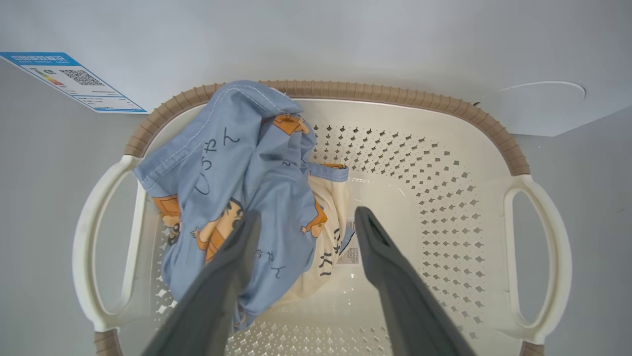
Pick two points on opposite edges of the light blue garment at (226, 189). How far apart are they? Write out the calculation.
Physical span ≈ 13.2 cm
Edge pixels: (176, 135), (301, 272)
Apparent span = sqrt((301 - 176)^2 + (272 - 135)^2) = 185 px
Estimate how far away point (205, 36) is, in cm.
15.6
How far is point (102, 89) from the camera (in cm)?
22.4
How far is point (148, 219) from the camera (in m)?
0.166
